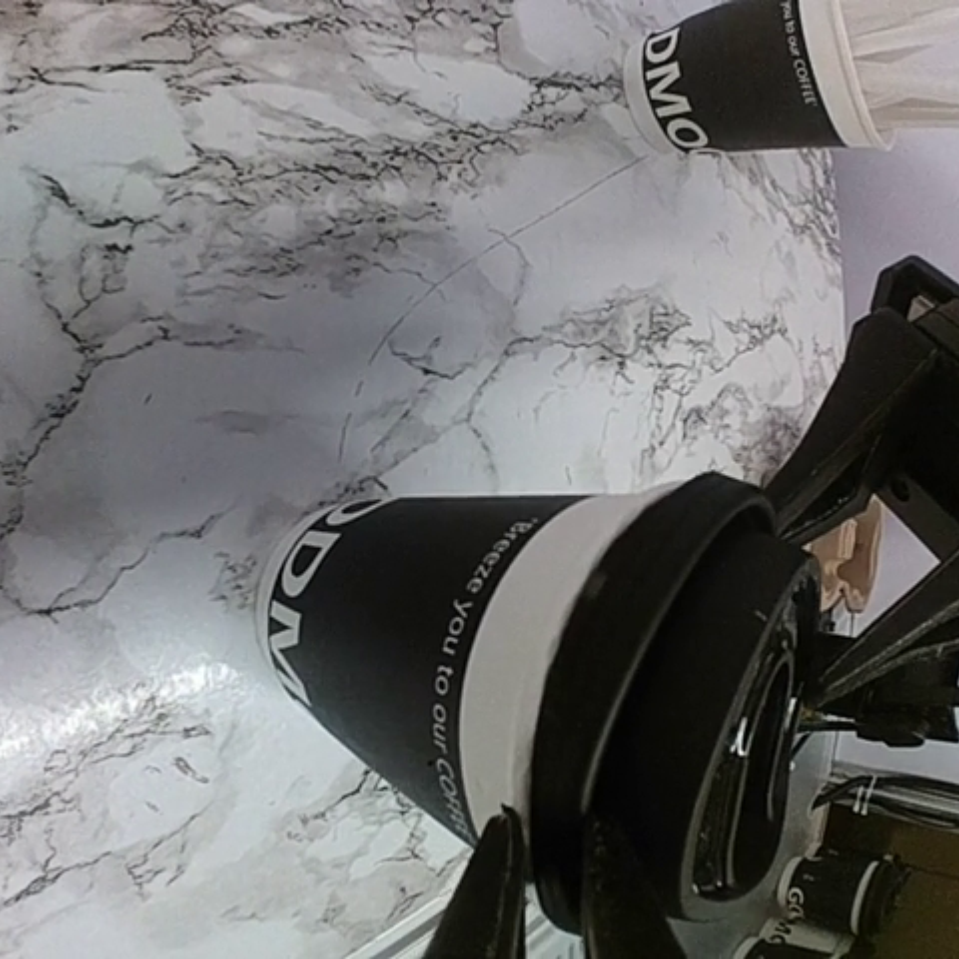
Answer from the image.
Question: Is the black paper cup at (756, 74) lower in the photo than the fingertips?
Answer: no

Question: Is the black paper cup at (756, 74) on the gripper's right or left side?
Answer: right

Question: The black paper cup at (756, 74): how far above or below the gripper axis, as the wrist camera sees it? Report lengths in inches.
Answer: up by 5.7

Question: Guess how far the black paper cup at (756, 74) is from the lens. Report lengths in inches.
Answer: 8.8

